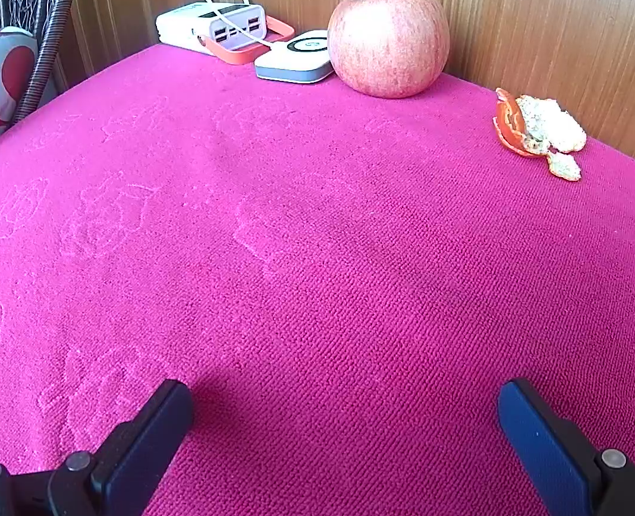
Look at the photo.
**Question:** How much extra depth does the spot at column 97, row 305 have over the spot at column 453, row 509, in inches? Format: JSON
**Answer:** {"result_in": 2.1}

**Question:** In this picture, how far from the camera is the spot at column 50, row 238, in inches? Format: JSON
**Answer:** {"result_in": 6.7}

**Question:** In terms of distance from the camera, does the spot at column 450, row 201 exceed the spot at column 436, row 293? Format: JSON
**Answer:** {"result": true}

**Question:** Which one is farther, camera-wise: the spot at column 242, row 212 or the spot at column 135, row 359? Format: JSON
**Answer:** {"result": "spot at column 242, row 212"}

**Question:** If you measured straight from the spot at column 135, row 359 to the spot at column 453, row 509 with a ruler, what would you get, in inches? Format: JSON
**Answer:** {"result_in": 4.8}

